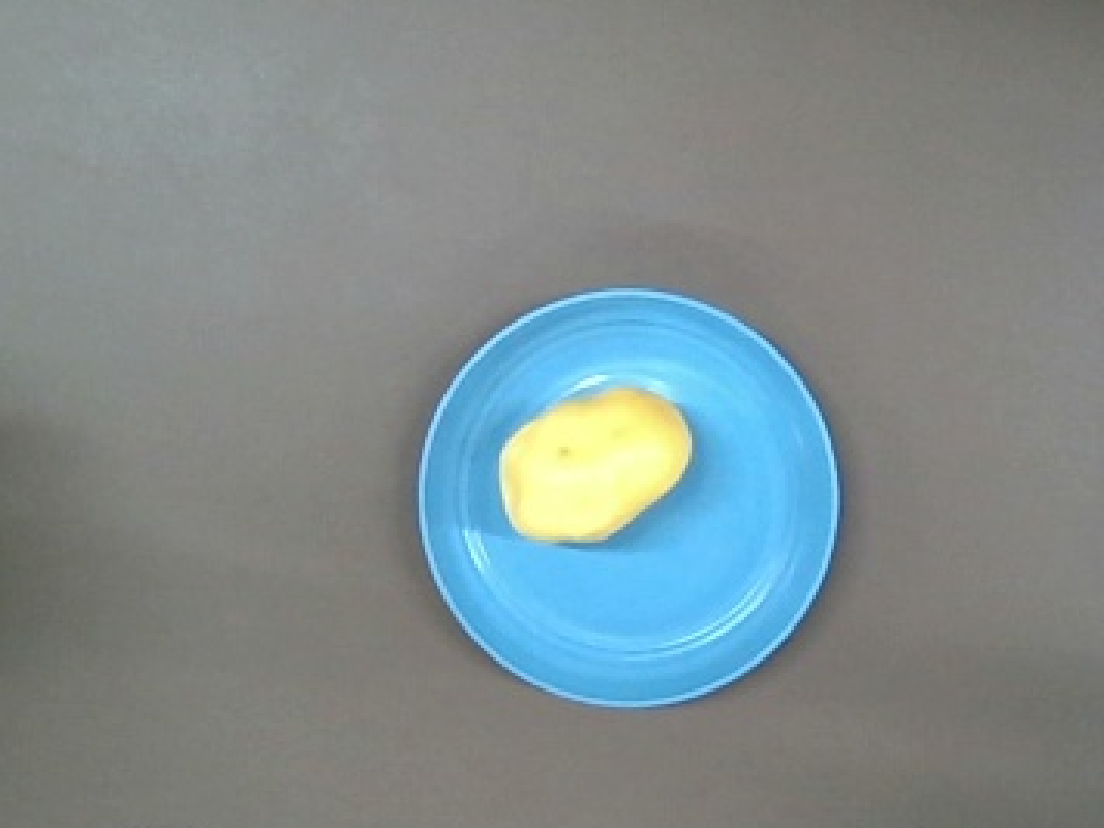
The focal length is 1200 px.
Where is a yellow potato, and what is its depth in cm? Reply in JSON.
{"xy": [603, 457], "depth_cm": 53.9}
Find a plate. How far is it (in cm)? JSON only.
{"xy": [643, 618], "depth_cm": 58.9}
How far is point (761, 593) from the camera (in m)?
0.583
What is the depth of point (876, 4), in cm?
57.3
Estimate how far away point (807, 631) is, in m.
0.594
